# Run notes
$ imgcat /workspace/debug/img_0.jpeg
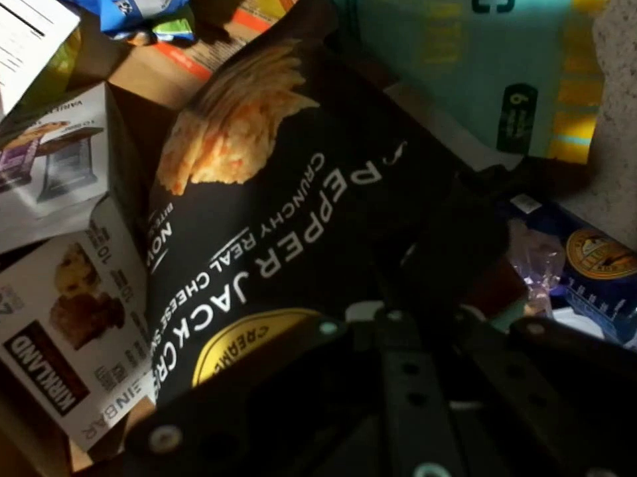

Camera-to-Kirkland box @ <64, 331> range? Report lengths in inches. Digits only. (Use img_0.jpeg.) 9.1
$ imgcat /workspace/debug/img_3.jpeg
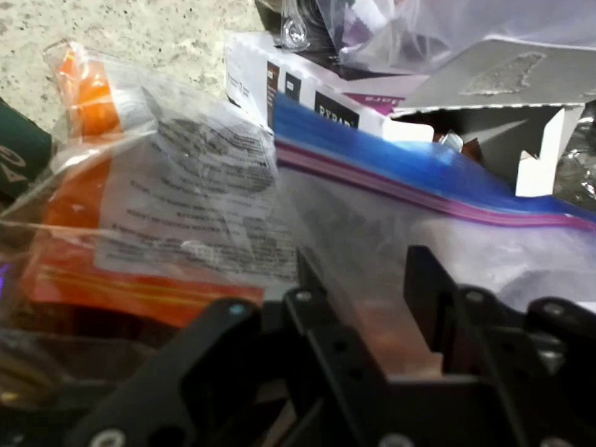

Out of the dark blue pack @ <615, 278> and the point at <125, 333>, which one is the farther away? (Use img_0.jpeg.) dark blue pack @ <615, 278>
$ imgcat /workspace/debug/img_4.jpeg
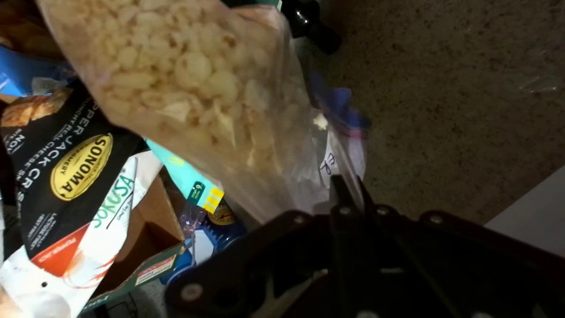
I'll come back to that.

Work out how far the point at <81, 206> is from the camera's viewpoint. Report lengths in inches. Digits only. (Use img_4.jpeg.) 16.8
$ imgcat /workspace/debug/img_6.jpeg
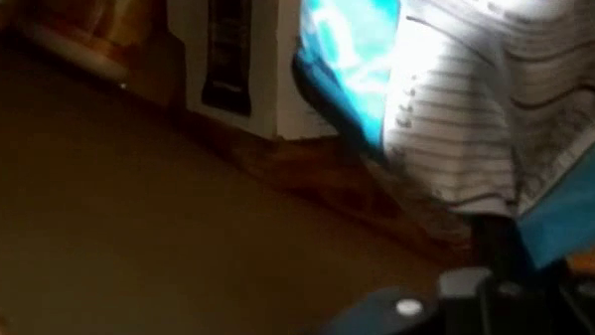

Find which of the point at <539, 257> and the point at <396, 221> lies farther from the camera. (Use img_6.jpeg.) point at <396, 221>
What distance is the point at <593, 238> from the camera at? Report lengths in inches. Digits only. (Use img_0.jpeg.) 23.4
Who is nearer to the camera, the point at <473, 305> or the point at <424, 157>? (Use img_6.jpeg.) point at <473, 305>
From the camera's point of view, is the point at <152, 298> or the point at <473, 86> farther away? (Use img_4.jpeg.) point at <152, 298>
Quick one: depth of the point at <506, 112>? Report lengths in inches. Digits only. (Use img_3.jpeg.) 9.6
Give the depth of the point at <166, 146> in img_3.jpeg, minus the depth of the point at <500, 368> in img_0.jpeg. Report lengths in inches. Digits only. 4.7
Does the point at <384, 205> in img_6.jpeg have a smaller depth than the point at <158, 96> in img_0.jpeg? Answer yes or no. yes
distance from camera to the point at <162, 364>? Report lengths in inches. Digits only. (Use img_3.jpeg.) 3.8
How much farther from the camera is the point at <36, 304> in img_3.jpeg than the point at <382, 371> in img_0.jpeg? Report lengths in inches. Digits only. 1.7
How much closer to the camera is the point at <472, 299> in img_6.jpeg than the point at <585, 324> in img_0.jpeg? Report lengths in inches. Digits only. 18.4
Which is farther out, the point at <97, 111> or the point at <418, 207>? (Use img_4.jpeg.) point at <418, 207>
